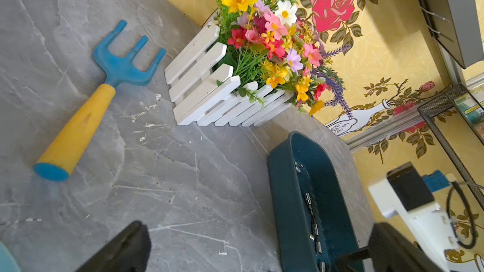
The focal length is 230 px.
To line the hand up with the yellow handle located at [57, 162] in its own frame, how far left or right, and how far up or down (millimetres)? Shift 161 millimetres to the left and 38 millimetres down.
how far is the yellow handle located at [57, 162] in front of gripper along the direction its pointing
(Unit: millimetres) It's 86 millimetres.
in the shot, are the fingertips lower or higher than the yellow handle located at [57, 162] In the shot, the fingertips appear lower than the yellow handle located at [57, 162].
